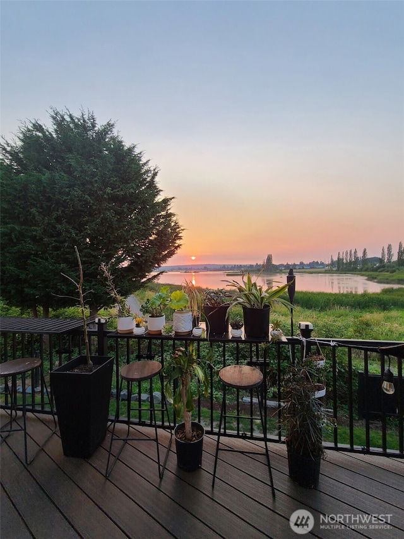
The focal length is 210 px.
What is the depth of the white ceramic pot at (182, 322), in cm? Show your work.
Opposite edges: (182, 311), (182, 335)
Real size: about 20.2 cm
Apparent size = 335 - 311 = 24 px
Depth = focal length * real size / apparent size = 210 * 20.2 / 24 = 176.8 cm
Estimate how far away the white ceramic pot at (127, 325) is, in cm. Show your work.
Opposite edges: (117, 325), (134, 325)
Real size: about 15.9 cm
Apparent size = 134 - 117 = 17 px
Depth = focal length * real size / apparent size = 210 * 15.9 / 17 = 196.4 cm
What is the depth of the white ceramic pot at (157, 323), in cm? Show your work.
Opposite edges: (156, 316), (156, 334)
Real size: about 15.4 cm
Apparent size = 334 - 316 = 18 px
Depth = focal length * real size / apparent size = 210 * 15.4 / 18 = 179.7 cm
